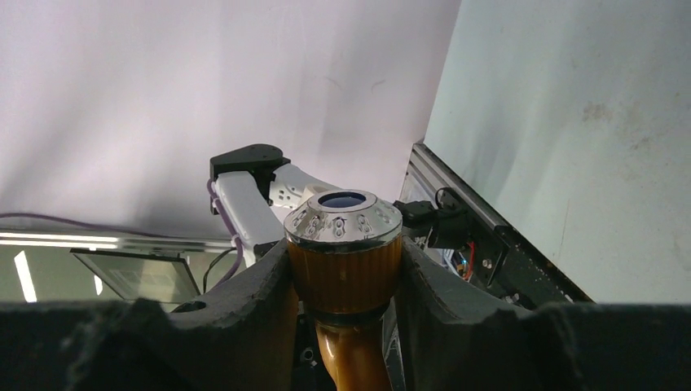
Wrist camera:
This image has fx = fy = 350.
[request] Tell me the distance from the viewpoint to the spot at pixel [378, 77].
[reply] 741 mm
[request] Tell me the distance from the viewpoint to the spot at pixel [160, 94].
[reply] 697 mm
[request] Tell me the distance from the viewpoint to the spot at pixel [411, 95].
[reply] 768 mm
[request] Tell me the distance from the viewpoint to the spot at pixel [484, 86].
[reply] 558 mm
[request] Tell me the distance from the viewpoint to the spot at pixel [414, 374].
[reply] 108 mm
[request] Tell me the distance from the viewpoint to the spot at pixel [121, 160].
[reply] 745 mm
